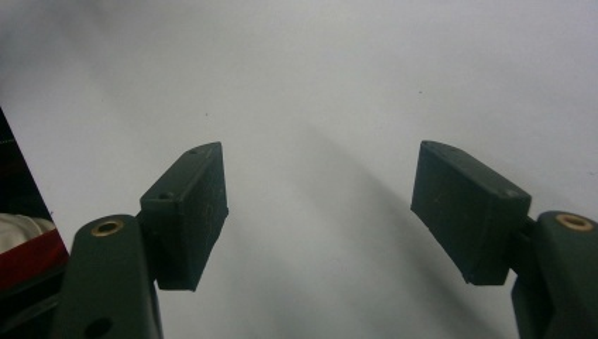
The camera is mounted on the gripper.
Measured from the camera, the farther of point (343, 228) and point (83, 126) is point (83, 126).
Point (436, 108) is more remote from the camera than point (401, 321) by 2.8 centimeters.
From the lens, point (487, 178) is about 7.5 centimeters away.
Out of point (433, 242) and point (16, 61), the one further from the camera is point (16, 61).
